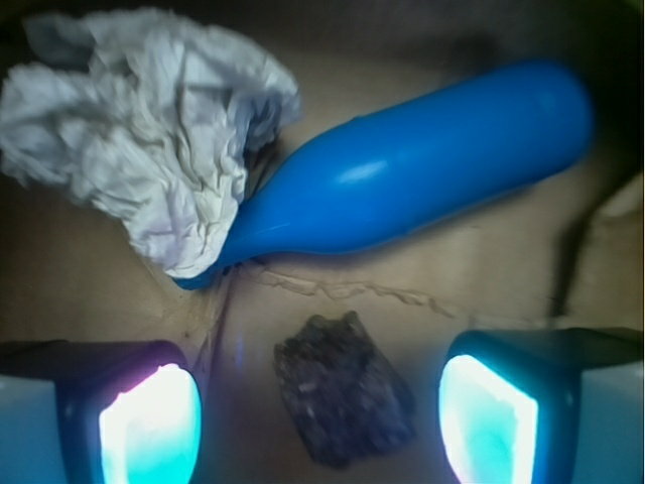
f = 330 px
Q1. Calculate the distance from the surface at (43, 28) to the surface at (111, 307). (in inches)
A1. That's roughly 2.8in.

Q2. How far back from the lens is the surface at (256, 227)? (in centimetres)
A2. Roughly 7.8cm.

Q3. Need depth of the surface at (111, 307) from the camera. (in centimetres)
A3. 9.2cm or so.

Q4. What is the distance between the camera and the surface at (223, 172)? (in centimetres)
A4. Close to 6.3cm.

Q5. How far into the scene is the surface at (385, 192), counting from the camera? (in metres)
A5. 0.075m or so.

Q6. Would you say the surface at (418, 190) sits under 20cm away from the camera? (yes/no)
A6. yes

